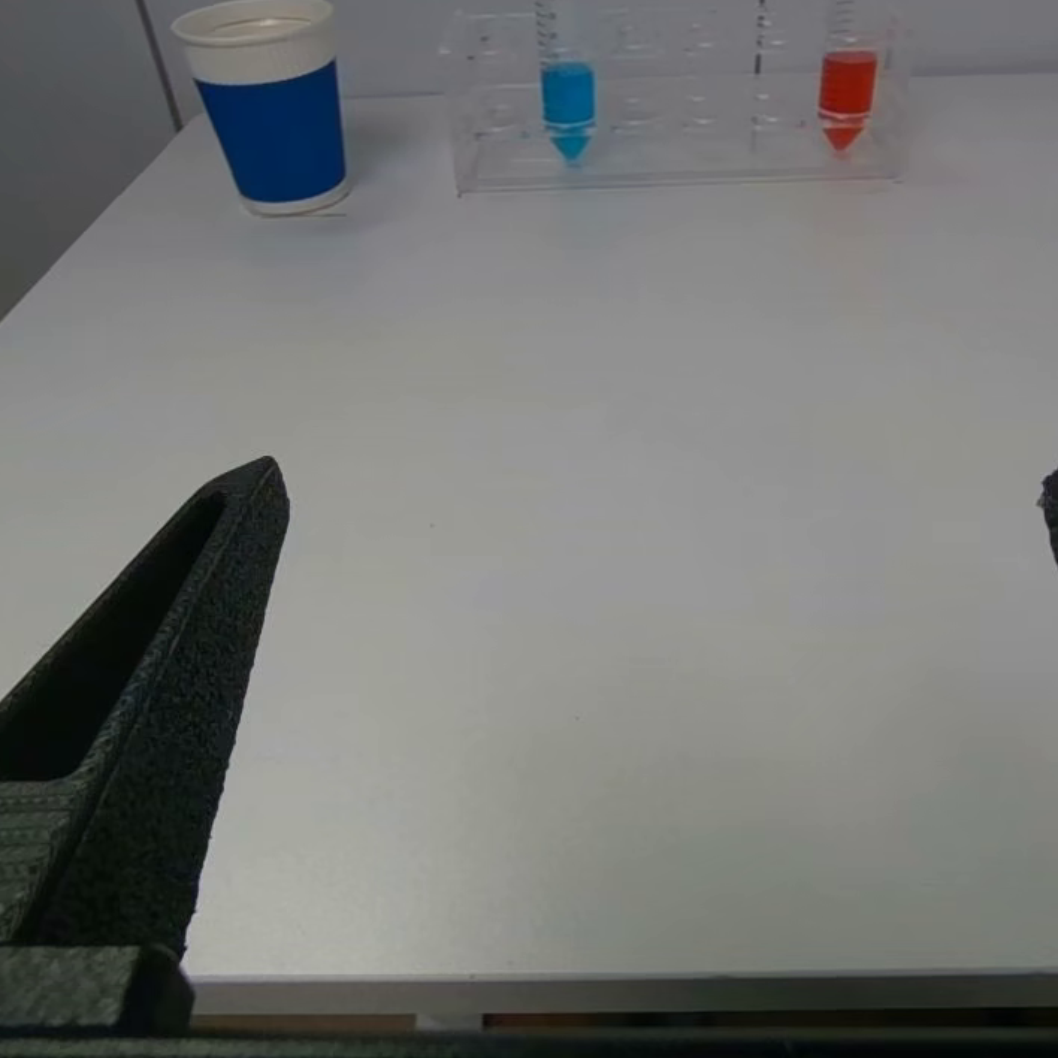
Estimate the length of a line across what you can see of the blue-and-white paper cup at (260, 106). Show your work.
Actual size: about 6.5 cm
Opposite edges: (208, 111), (337, 100)
Size in pixels = sqrt((337 - 208)^2 + (111 - 100)^2) = 129 px
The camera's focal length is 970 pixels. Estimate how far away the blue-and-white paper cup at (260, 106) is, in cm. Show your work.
Depth = focal length * actual size / size in pixels = 970 * 6.5 / 129 = 48.9 cm
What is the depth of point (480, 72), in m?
0.53
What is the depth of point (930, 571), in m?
0.30
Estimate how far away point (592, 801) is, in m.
0.24
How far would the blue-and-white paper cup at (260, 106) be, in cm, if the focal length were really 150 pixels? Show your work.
Depth = focal length * actual size / size in pixels = 150 * 6.5 / 129 = 7.6 cm
